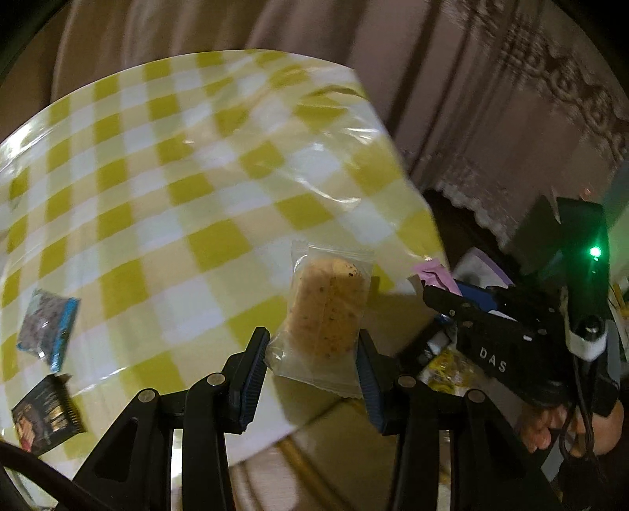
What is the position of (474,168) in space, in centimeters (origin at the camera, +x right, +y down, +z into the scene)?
(105.4, -65.6, 119.1)

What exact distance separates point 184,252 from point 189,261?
0.045 feet

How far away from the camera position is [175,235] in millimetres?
235

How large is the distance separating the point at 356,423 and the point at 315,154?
0.308 m

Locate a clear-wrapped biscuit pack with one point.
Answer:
[328, 309]

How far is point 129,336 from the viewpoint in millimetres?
166

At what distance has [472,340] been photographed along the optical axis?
4.26 inches

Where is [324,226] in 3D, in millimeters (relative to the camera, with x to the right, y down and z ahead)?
(16, -52, 279)

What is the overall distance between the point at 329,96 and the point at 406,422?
1.130 ft

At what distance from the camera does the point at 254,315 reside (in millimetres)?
203

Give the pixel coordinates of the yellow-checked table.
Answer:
(177, 177)

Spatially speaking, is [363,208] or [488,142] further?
[488,142]

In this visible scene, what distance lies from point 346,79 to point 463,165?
1431mm

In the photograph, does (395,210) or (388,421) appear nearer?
(388,421)

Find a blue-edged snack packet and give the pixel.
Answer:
(49,328)

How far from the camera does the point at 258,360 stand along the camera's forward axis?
0.308ft

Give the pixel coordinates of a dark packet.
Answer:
(45,418)

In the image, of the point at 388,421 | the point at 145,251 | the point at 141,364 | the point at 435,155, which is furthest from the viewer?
the point at 435,155

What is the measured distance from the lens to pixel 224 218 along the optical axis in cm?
26.0

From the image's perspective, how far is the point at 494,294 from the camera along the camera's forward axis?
0.510 ft

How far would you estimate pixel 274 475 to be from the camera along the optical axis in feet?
0.427

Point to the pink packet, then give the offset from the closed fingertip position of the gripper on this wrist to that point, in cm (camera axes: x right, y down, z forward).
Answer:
[434,272], offset (10.1, -3.3, 4.8)
